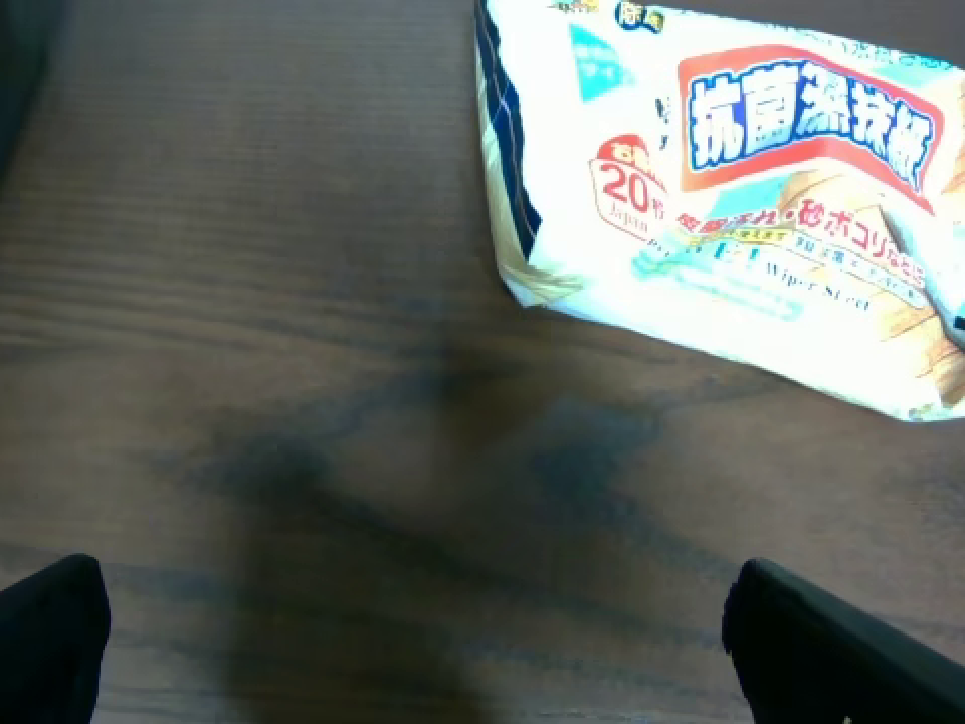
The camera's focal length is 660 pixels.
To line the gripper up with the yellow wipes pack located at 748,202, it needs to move 9.3 cm to the right.
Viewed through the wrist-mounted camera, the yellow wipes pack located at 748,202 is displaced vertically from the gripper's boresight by 3.4 cm up.
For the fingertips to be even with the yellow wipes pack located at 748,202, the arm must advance 10.9 cm.
